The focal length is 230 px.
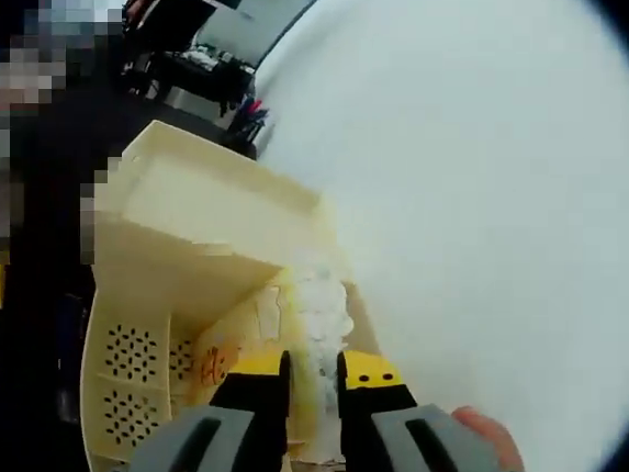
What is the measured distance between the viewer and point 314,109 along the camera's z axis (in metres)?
0.402

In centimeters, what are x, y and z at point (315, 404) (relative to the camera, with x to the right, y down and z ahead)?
(0.0, 7.9, 8.9)

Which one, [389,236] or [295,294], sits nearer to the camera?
[295,294]

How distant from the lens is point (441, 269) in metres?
0.146

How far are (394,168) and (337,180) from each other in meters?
0.083

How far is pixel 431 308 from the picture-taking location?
143mm

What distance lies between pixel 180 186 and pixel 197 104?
7.738ft

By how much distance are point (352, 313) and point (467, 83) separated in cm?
24.9

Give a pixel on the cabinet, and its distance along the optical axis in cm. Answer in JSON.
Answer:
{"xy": [204, 234], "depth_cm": 13.3}

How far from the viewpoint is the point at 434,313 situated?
0.140 m

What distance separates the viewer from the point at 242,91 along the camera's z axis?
1.070 metres

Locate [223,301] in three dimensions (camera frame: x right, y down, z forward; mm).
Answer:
(-70, 50, 164)

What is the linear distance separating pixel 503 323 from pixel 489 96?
0.188 meters

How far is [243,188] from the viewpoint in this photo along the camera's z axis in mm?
203

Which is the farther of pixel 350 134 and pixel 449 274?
pixel 350 134

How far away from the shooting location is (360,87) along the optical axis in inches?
11.88

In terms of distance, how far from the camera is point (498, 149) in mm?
126
